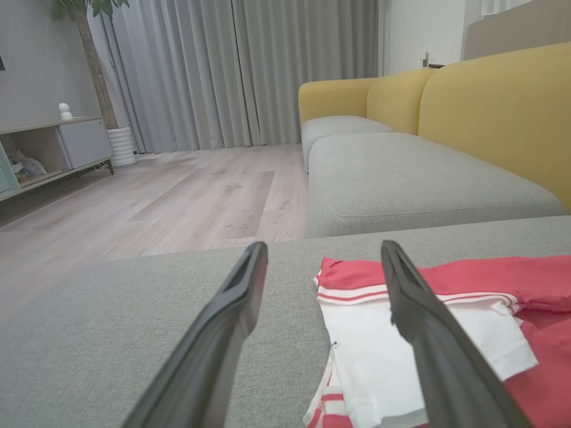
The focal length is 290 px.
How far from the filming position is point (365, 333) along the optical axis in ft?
0.68

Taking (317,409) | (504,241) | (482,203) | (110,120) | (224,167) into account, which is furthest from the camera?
(110,120)

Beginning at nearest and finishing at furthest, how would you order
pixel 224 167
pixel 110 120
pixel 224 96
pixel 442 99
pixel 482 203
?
pixel 482 203 → pixel 442 99 → pixel 224 167 → pixel 110 120 → pixel 224 96

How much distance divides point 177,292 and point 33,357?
0.424 ft

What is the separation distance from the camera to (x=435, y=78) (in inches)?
52.11

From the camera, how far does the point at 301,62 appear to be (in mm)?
3303

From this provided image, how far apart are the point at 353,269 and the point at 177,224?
1.38m

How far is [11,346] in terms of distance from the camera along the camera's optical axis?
29.3 cm

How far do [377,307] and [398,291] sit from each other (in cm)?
16.6

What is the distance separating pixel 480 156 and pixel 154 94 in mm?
3542

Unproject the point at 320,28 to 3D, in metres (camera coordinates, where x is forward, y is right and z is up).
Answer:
(3.168, 0.385, 2.006)

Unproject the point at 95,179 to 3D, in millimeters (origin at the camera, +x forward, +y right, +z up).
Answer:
(2623, -1582, 284)

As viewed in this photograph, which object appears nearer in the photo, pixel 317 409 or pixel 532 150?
pixel 317 409

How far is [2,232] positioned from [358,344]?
2.15 metres

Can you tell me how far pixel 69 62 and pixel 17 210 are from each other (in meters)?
1.55

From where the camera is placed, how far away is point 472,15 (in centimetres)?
145.3

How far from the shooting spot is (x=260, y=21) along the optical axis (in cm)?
317.9

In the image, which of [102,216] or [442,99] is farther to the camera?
[102,216]

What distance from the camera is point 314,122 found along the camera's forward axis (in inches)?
93.01

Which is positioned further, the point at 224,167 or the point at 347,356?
the point at 224,167

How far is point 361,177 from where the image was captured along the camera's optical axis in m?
0.72

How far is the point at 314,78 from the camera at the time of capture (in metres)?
3.35

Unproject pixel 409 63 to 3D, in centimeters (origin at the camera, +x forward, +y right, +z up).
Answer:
(231.7, 101.8, 124.2)
